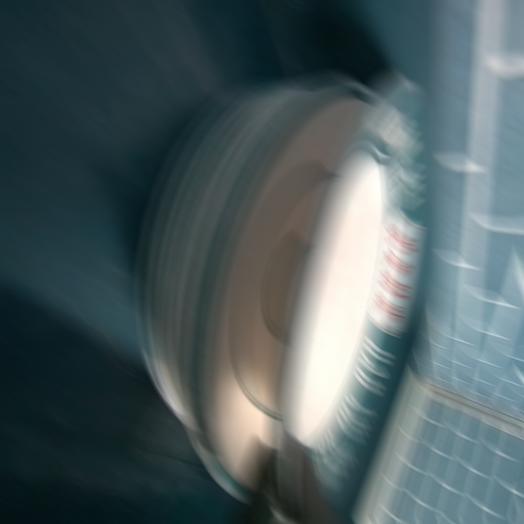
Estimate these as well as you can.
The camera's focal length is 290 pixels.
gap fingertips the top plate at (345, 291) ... 0.09 m
